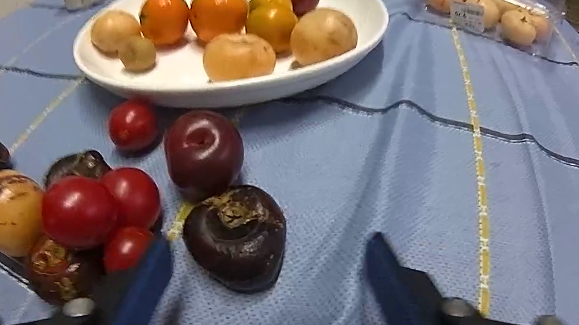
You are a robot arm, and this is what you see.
1. Estimate the distance that separates the dried calyx near column 236, row 237 and the dark plum near column 205, row 158. Answer in centimeters.
3.9
2. Tell me how wide the dried calyx is. Answer in centimeters.
4.0
3. Determine whether the dark plum is wider than 5.4cm. Yes or no?
No.
4. Where along the depth axis is the dried calyx, counting from the camera? Answer in centimeters.
13.3
5. depth check: the dark plum vs the small red tomato, which is farther
dark plum
